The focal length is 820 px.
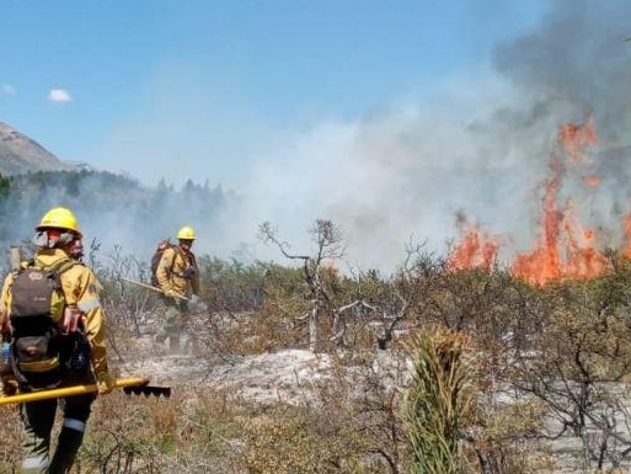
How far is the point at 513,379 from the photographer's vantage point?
877 cm

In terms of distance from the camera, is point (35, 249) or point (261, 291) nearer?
point (35, 249)

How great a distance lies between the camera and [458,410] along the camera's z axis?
7.40ft

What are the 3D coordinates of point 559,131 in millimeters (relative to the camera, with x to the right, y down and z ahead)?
(9665, -4426, 35707)

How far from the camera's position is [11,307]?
4.98 metres

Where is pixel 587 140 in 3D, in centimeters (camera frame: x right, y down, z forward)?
(1037, -388, 3455)

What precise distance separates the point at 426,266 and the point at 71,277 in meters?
9.92

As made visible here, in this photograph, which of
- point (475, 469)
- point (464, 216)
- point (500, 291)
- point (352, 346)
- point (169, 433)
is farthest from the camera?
point (464, 216)

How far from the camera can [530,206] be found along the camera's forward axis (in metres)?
34.0

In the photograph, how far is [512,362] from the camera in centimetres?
1104

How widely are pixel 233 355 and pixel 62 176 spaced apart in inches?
1421

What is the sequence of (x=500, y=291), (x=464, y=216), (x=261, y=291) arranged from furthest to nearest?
(x=464, y=216) → (x=261, y=291) → (x=500, y=291)

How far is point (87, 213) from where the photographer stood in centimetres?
3810

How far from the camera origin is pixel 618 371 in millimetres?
10510

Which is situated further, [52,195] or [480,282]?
[52,195]

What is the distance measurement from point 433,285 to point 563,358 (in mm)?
4229

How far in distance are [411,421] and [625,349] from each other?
8476mm

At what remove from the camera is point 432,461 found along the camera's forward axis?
2.29 metres

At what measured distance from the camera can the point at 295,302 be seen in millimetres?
13354

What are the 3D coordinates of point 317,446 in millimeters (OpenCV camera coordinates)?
(-19, 1352, 5595)

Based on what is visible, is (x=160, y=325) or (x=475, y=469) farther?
(x=160, y=325)

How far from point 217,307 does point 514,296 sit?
205 inches

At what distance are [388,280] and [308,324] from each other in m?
4.87
